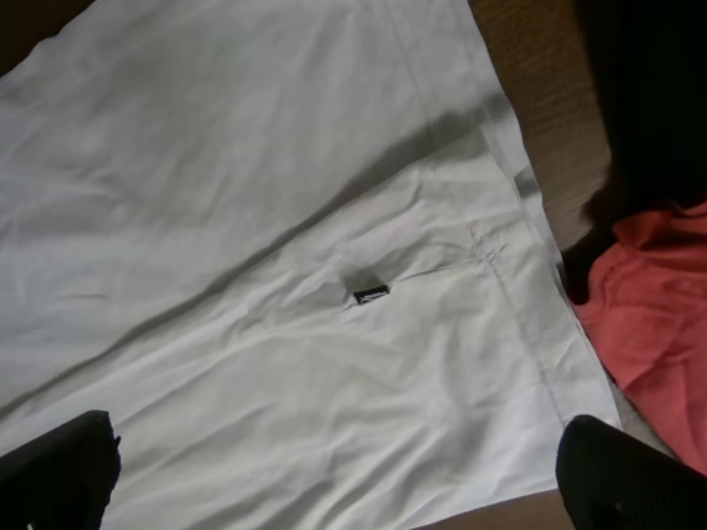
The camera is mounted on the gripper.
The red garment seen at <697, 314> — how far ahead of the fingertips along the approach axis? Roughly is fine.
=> About 12 cm.
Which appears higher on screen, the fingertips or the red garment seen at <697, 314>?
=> The red garment seen at <697, 314> is higher in the photo.
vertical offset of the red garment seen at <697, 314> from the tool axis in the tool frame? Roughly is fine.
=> You'd move 4 cm down.
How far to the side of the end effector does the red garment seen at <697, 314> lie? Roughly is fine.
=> Close to 16 cm right.
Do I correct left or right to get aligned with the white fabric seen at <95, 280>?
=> Left, I think.
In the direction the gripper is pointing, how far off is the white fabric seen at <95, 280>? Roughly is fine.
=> 15 cm ahead.
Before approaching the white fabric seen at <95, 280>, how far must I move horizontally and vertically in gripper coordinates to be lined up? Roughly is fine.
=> Go 13 cm left and 4 cm down.
